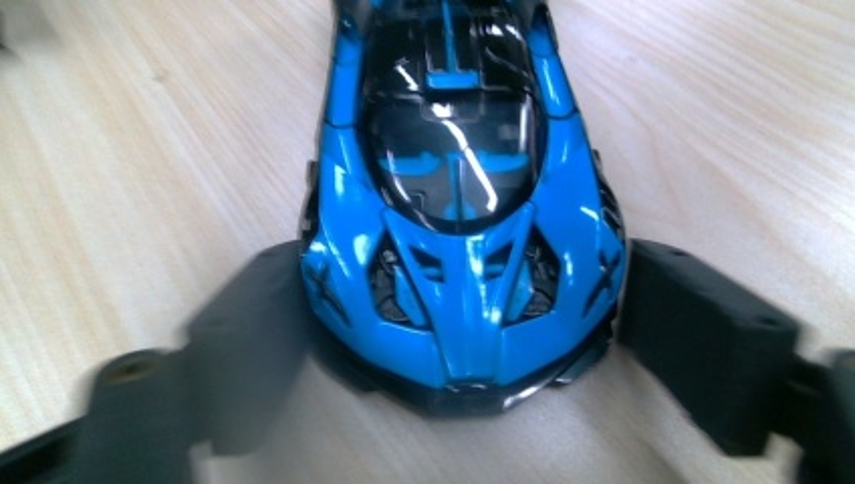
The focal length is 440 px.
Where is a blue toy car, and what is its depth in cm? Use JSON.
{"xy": [464, 255], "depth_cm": 7.8}
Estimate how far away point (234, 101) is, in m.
0.143
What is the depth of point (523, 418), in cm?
9.4
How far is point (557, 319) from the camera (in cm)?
8.5
